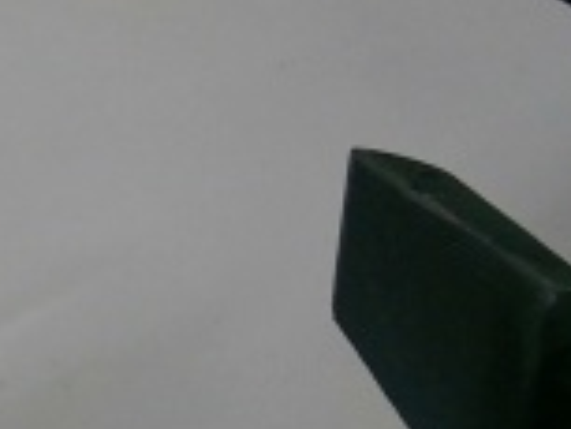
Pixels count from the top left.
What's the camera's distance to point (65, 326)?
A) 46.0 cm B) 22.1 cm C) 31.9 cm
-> B) 22.1 cm
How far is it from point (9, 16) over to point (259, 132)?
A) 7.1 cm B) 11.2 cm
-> B) 11.2 cm
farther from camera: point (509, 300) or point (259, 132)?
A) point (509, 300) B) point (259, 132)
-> B) point (259, 132)
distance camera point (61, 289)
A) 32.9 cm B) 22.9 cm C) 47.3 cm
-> B) 22.9 cm
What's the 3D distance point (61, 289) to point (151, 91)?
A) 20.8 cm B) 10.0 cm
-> B) 10.0 cm
